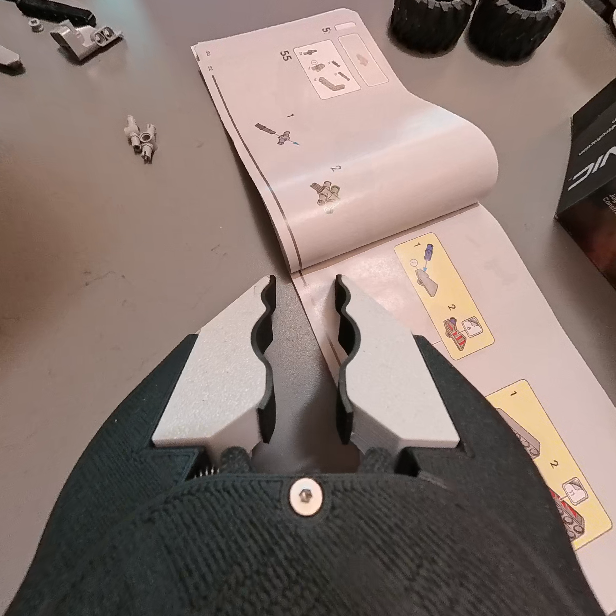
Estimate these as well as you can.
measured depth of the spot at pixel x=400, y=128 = 6.4 inches
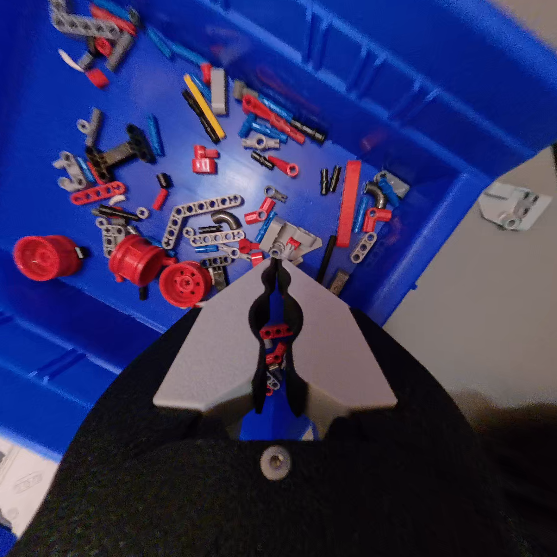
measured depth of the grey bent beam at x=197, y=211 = 6.9 inches
